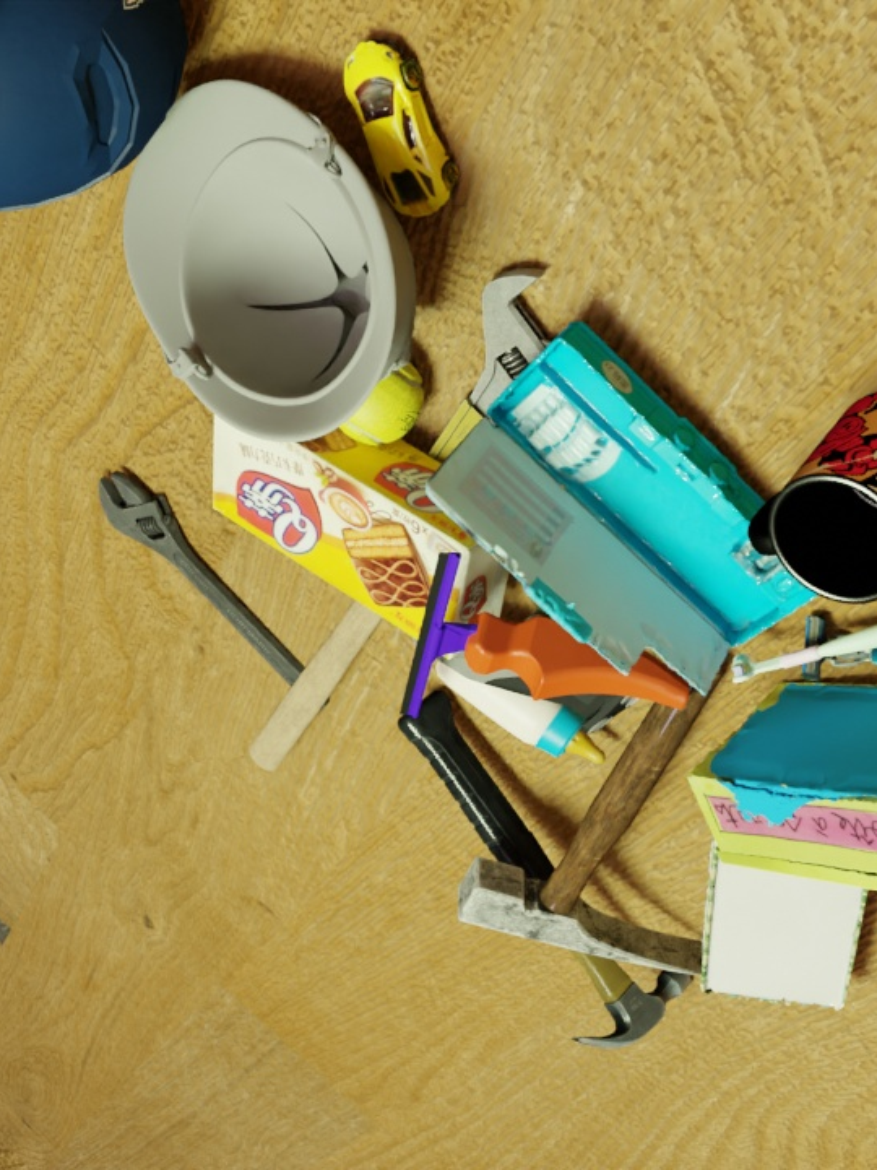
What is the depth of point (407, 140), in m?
0.890
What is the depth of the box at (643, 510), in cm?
91.6
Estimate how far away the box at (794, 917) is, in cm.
108.6
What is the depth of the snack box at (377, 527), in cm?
106.5
